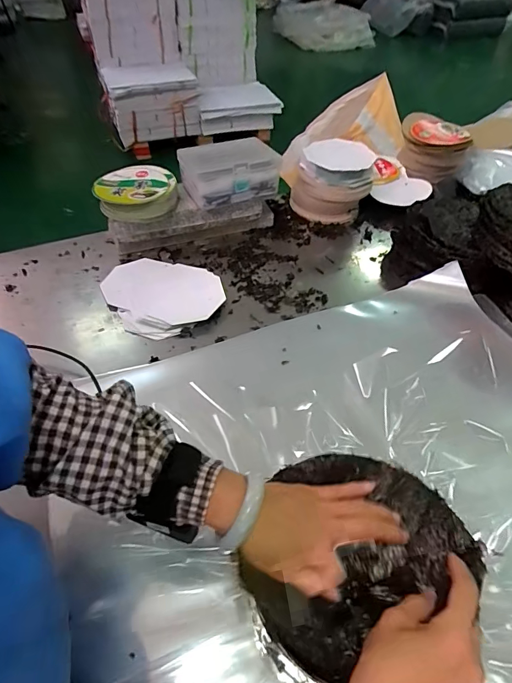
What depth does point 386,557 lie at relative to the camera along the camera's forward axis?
1.282 ft

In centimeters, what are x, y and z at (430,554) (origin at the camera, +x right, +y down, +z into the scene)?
(16.2, 19.7, 37.7)

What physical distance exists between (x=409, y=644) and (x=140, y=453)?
0.249 m

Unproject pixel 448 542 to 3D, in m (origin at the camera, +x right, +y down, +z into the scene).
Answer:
(0.177, 0.185, 0.374)

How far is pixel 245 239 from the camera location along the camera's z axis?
0.851 meters

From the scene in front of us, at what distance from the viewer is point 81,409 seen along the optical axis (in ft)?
1.141

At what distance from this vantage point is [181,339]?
0.666 meters

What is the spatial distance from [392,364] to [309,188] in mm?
436

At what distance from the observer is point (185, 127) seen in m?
2.289

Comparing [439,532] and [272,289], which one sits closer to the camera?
[439,532]

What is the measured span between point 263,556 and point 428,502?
0.580 ft

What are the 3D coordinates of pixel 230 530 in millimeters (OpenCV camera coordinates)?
(-22, 160, 345)

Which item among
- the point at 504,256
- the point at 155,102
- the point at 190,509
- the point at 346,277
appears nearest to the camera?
the point at 190,509

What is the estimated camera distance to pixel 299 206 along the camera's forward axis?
35.64 inches

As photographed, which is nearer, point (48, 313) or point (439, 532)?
point (439, 532)

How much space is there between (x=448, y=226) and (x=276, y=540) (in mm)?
685

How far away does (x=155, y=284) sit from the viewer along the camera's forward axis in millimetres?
736

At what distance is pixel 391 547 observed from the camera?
1.293 ft

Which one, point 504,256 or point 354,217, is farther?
point 354,217

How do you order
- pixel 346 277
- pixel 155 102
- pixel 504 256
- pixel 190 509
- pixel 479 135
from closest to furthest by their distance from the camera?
pixel 190 509, pixel 504 256, pixel 346 277, pixel 479 135, pixel 155 102

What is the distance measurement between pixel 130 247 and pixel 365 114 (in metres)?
0.840

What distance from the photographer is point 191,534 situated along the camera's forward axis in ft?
1.297

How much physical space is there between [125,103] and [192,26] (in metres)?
0.535
